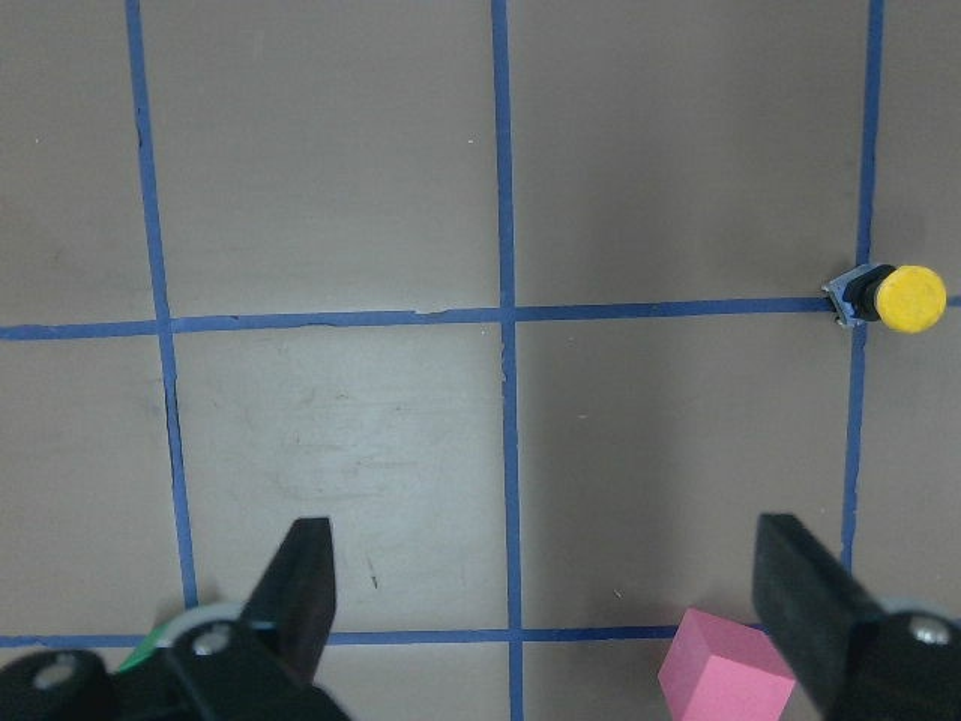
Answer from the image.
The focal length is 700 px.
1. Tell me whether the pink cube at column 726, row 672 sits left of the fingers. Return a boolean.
false
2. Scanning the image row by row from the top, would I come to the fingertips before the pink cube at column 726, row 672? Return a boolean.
True.
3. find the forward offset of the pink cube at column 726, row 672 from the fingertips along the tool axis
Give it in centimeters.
Roughly 26.0 centimeters.
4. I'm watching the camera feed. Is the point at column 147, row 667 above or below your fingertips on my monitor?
Below.
